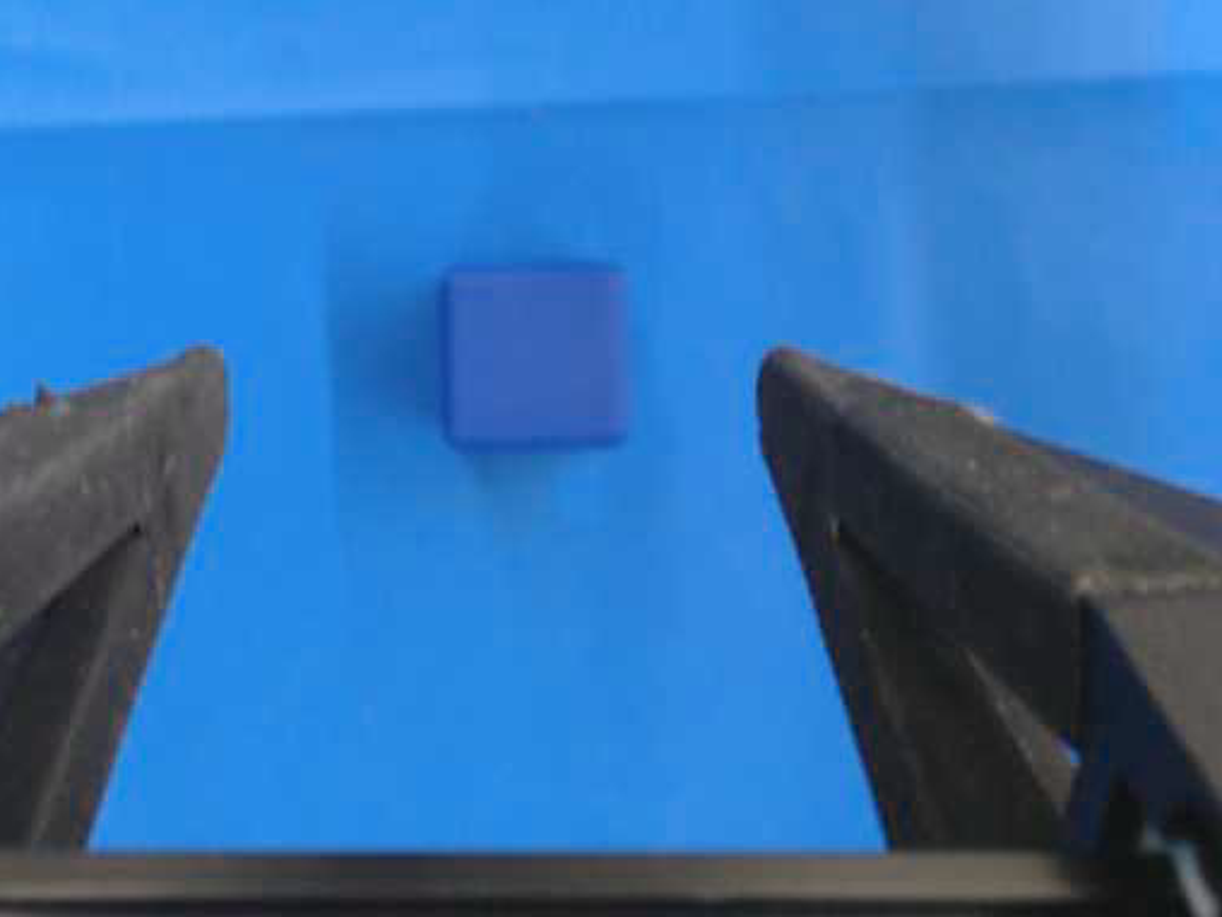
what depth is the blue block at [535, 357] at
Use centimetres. 33.5
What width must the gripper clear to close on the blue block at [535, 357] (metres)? 0.041
